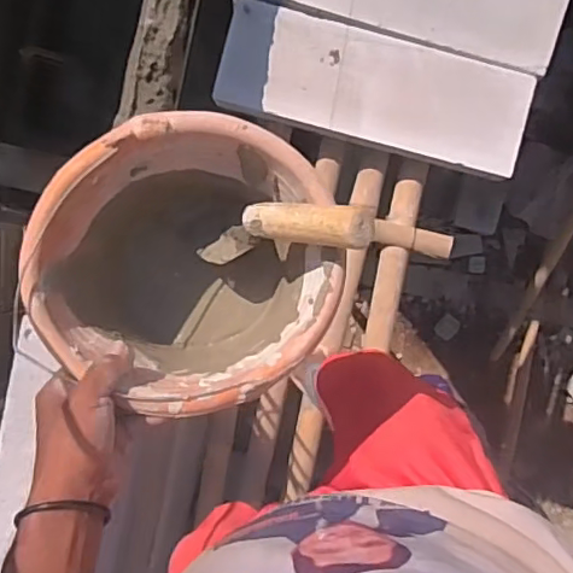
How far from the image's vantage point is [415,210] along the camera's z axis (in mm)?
1348

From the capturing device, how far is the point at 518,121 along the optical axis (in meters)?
1.26

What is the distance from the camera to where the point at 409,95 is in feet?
4.21

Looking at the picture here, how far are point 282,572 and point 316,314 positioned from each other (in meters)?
0.27

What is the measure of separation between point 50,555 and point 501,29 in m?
1.18

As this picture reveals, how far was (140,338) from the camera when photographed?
27.23 inches

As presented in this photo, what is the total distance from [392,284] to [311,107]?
1.256 feet

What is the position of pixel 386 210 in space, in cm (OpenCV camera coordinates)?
(20.5, -15.6, 137.2)

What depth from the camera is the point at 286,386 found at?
1368mm

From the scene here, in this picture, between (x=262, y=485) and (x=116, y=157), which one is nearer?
(x=116, y=157)

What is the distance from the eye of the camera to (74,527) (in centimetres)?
47.8

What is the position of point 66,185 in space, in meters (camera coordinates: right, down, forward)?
(-0.179, -0.082, 0.551)

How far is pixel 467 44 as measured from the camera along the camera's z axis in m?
1.26

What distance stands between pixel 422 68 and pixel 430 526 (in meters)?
1.04

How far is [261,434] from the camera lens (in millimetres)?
1386

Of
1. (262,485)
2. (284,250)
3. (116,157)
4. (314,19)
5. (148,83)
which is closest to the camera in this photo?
(116,157)

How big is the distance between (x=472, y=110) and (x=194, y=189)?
2.549 feet

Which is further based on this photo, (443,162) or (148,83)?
(443,162)

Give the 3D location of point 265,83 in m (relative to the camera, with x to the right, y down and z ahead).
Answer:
(-0.038, -0.381, 1.265)

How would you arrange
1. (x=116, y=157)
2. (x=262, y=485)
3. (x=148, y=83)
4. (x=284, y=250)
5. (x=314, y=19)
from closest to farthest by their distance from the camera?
1. (x=116, y=157)
2. (x=284, y=250)
3. (x=148, y=83)
4. (x=314, y=19)
5. (x=262, y=485)

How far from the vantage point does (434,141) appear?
1.29 m

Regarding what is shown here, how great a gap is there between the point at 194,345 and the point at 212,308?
0.147ft
